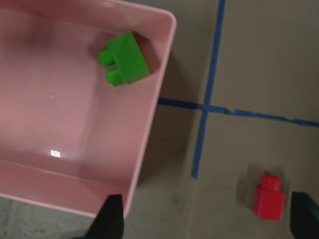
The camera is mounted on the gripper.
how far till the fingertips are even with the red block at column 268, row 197 207 millimeters.
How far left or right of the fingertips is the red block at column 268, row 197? 102 millimeters to the right.
